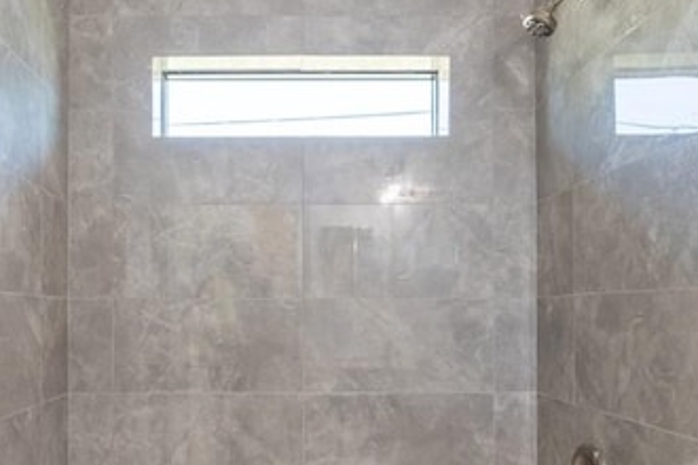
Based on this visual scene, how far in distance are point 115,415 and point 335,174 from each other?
0.99 metres

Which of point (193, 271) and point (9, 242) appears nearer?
point (9, 242)

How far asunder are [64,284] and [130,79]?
66cm

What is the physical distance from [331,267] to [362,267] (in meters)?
0.10

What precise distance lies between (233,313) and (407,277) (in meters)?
0.54

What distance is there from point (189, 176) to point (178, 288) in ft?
1.13

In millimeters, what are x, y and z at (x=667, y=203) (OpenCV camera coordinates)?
(617, -48, 1438)

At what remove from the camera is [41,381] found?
5.43ft

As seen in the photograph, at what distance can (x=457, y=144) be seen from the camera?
2.17m

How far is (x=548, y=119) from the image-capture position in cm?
209

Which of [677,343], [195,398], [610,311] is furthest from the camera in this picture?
[195,398]

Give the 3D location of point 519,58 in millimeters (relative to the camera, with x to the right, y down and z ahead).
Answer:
(506, -522, 2229)

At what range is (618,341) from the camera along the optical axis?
1593 mm

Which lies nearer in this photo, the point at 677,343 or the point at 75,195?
the point at 677,343

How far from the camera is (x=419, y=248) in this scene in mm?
2106

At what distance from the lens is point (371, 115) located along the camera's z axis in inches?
86.3

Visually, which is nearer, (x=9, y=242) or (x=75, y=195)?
(x=9, y=242)

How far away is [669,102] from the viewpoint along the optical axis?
1.45 metres

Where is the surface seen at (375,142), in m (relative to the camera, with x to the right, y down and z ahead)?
(0.07, -0.27, 2.14)

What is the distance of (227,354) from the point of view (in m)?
2.00

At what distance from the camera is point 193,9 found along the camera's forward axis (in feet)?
6.96

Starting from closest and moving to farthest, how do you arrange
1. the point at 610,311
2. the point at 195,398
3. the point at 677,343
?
the point at 677,343, the point at 610,311, the point at 195,398

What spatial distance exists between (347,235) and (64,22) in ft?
3.47
